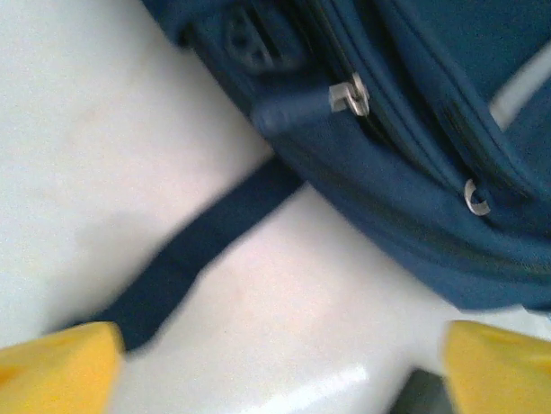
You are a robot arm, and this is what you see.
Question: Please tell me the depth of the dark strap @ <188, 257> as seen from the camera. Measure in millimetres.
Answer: 165

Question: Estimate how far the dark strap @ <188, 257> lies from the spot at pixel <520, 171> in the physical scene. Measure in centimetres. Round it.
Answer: 14

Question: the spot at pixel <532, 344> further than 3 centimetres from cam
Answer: yes

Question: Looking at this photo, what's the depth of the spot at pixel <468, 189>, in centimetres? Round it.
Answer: 14

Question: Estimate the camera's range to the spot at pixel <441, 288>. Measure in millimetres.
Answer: 178

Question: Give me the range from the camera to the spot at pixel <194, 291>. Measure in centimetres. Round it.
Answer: 17

